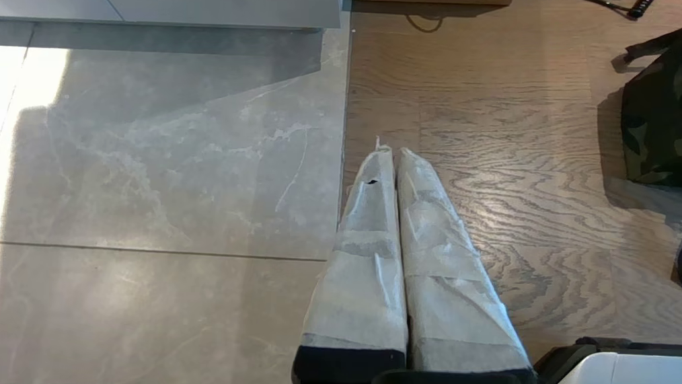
Point [460, 6] has a depth from the camera of 81 cm.
Point [243, 166] lies at a distance from point [460, 6] of about 51 cm.
As the crow flies, point [567, 257] to point [62, 138] is 88 cm.
The segment joining point [312, 50] and point [11, 361] has a length of 70 cm.
The scene depth at point [312, 50] is 80 cm.
Point [243, 166] has a depth from the camera of 74 cm.
Seen from the camera, point [62, 138] lies at a depth of 77 cm.
Point [72, 258] appears at a camera distance of 71 cm.
